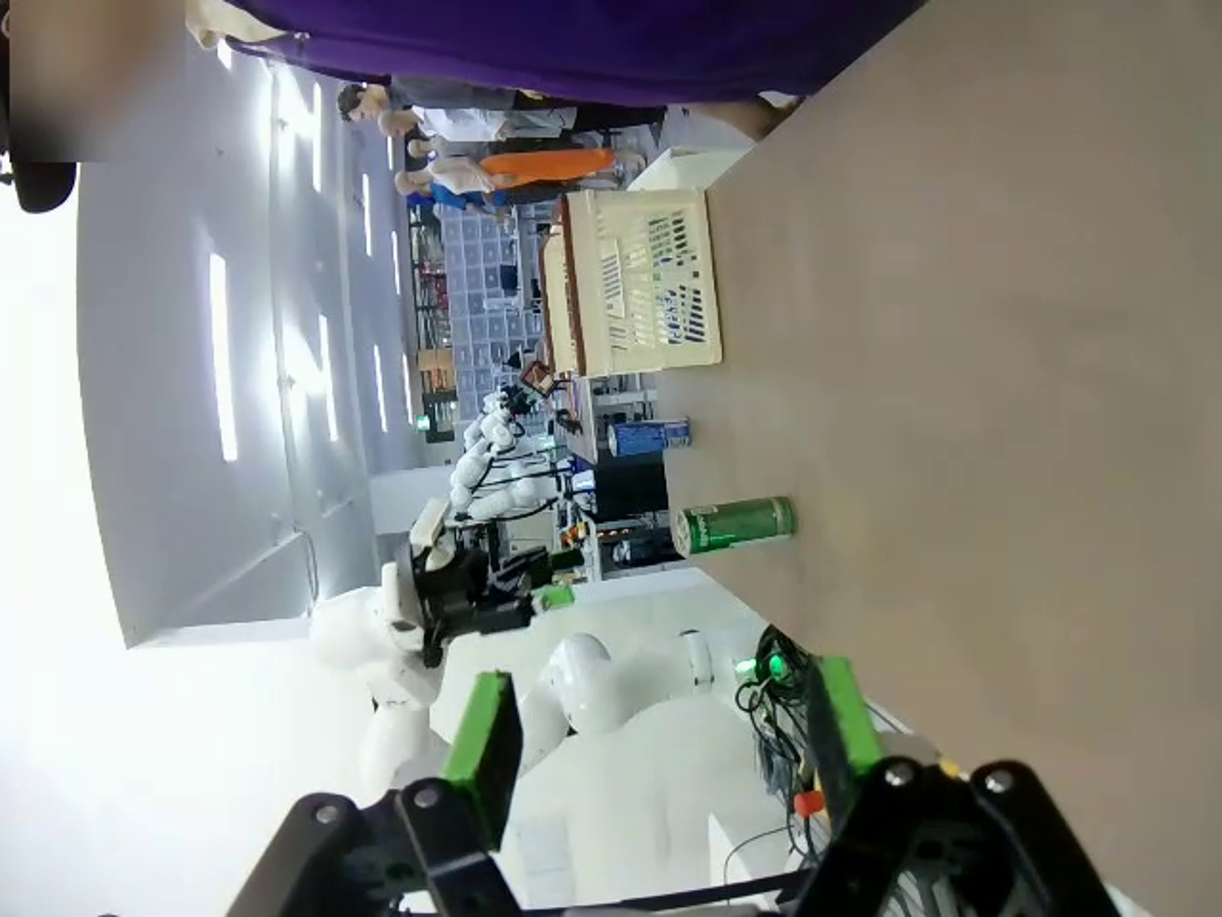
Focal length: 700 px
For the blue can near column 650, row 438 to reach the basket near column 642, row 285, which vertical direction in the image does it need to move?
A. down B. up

B

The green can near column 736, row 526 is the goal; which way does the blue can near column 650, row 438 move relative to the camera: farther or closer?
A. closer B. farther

A

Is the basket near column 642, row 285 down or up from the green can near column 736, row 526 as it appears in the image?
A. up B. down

A

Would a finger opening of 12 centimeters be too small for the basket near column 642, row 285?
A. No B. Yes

B

